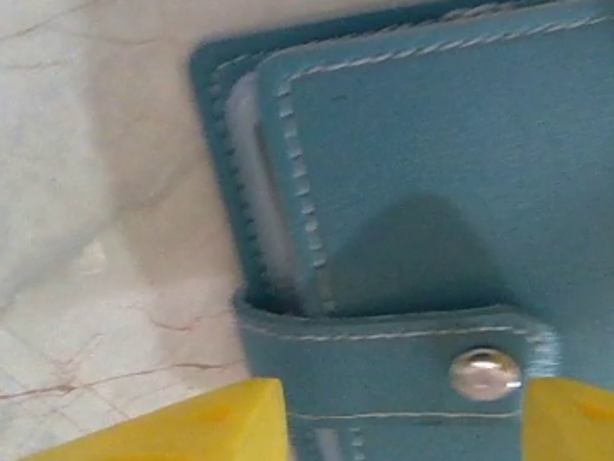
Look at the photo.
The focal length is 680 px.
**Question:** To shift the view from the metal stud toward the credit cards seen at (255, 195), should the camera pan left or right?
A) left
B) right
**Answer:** A

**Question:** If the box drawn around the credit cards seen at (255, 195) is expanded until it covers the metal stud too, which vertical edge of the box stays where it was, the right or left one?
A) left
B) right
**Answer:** A

